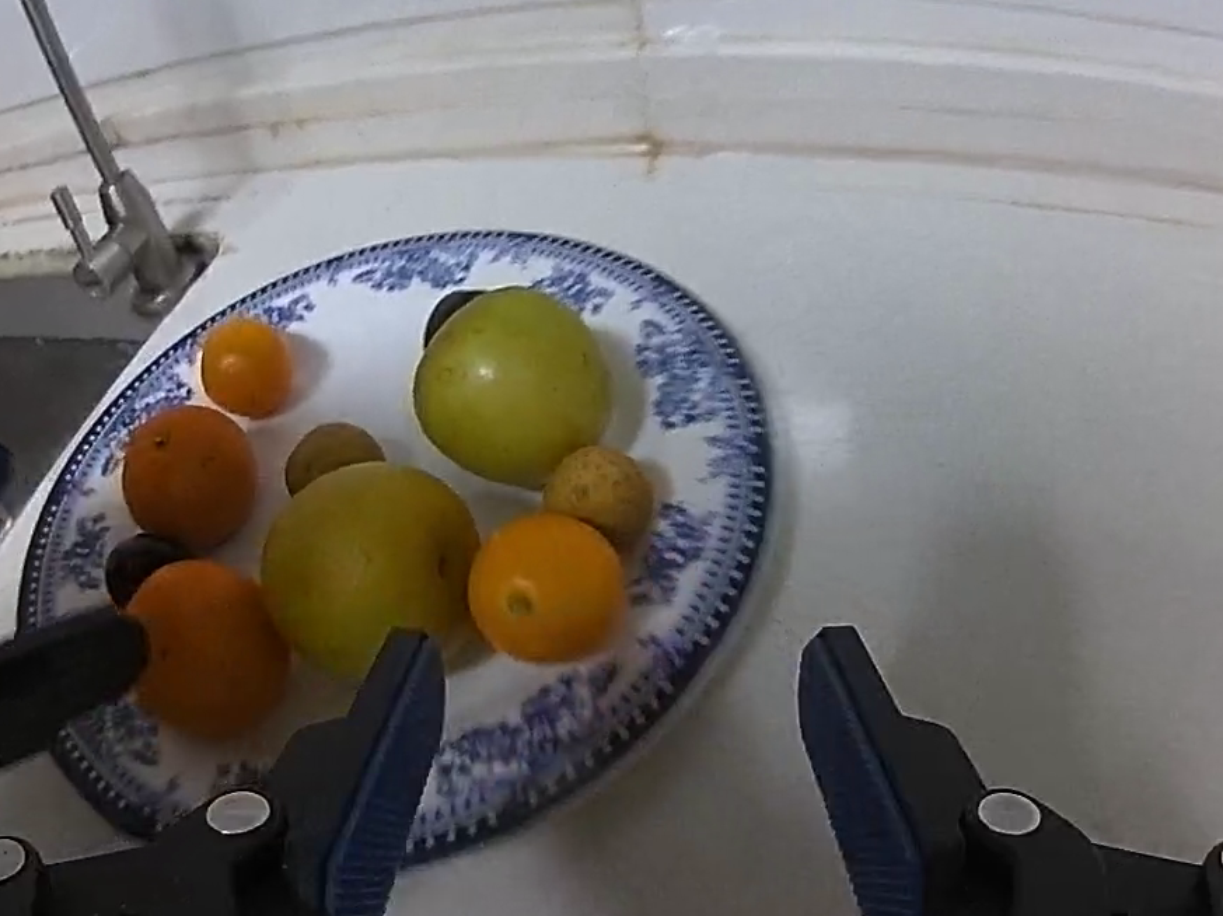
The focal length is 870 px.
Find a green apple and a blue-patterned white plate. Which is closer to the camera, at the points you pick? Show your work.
Green apple: pixel (510, 390), depth ≈ 19.7 cm
Blue-patterned white plate: pixel (526, 737), depth ≈ 16.6 cm
Depths: 16.6 < 19.7
Closer: blue-patterned white plate
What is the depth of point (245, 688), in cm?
16.9
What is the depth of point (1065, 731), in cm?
15.8
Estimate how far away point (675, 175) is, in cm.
33.1
